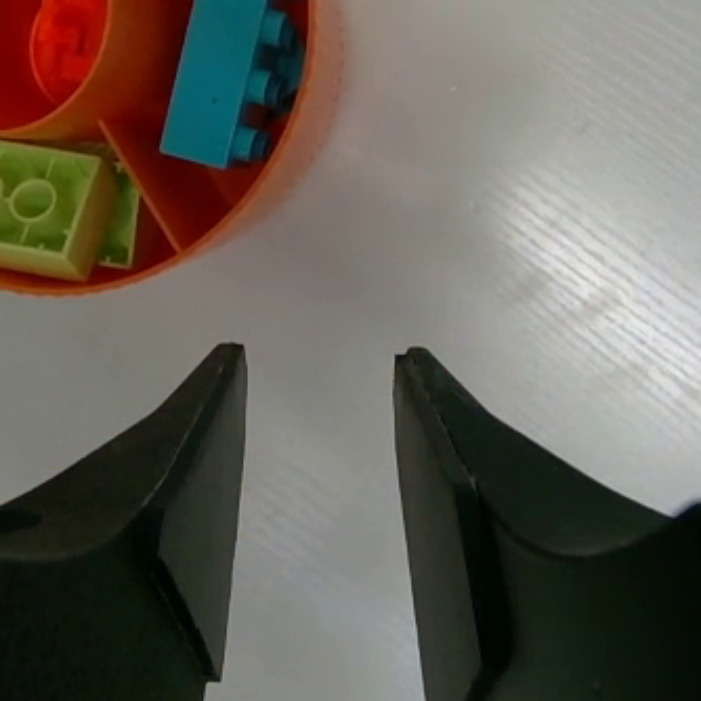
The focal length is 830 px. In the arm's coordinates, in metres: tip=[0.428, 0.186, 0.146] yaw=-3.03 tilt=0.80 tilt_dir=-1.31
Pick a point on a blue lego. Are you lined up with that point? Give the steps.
Blue lego: at (238, 40)
Where the gripper would land if lowered vertically: (389, 270)
Error right in the picture ≈ -0.033 m
Error up in the picture ≈ 0.069 m
Picture right, in the arm's axes = (cos(yaw), sin(yaw)) = (cos(-3.03), sin(-3.03)) = (-0.994, -0.111)
Picture up, in the arm's axes = (-sin(yaw), cos(yaw)) = (0.111, -0.994)
Move = error right * picture right + error up * picture up = -0.033 * (-0.994, -0.111) + 0.069 * (0.111, -0.994) = (0.040, -0.065) m
Target = tip + move = (0.428, 0.186) + (0.040, -0.065) = (0.468, 0.121) m
Distance to move = sqrt(0.040^2 + (-0.065)^2) = 0.076 m
Lined up (within 0.02 m)? 0.076 >= 0.02, so no
